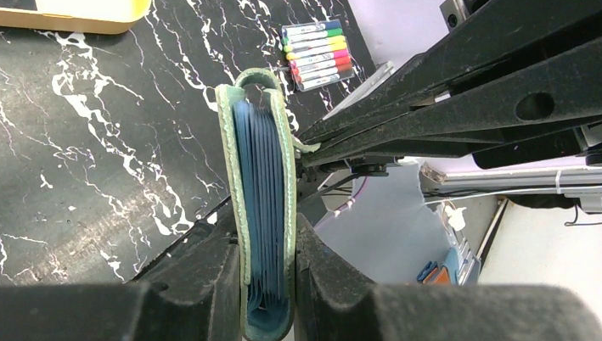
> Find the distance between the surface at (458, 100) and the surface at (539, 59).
approx. 25 mm
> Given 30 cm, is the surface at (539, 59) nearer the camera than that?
yes
